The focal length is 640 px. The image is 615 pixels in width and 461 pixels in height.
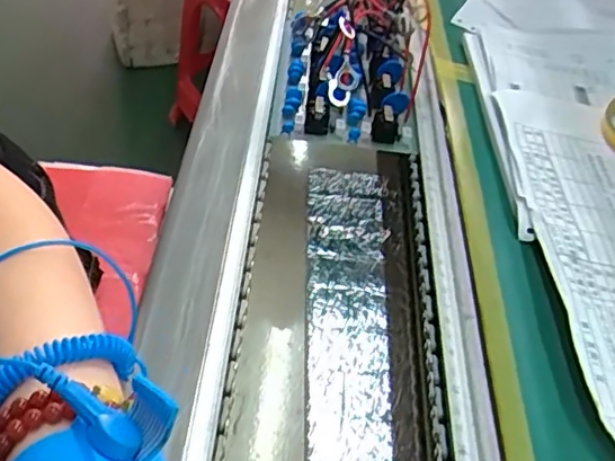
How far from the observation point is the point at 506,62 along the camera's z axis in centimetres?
49.5

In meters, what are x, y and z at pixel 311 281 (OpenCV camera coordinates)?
(0.002, 0.038, 0.477)

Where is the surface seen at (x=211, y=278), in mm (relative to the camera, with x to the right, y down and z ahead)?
(-50, 25, 328)

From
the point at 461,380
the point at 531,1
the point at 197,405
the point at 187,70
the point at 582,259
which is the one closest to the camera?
the point at 197,405

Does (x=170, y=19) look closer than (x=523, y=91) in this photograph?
No

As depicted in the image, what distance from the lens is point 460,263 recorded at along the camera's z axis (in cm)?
36.0

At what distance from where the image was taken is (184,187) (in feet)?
1.24

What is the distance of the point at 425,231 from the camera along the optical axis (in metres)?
0.39

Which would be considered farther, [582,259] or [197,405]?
[582,259]

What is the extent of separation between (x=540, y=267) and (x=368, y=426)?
14.0cm

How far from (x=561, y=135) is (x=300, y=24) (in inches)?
8.59

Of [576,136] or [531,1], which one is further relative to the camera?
[531,1]

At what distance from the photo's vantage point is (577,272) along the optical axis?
34.8 cm

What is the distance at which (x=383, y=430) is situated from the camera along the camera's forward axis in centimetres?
39.6

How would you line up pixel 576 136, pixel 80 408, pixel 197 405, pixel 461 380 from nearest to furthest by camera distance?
pixel 80 408 → pixel 197 405 → pixel 461 380 → pixel 576 136

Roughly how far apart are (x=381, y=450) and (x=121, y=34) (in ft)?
5.30

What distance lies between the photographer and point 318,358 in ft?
1.40

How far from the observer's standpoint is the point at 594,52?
516 millimetres

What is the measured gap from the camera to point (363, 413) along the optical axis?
1.328 feet

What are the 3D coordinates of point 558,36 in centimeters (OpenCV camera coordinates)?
(19.8, -15.4, 52.2)

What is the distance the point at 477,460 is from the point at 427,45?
341mm

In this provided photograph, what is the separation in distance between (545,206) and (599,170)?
62mm

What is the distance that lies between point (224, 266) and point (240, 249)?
19mm
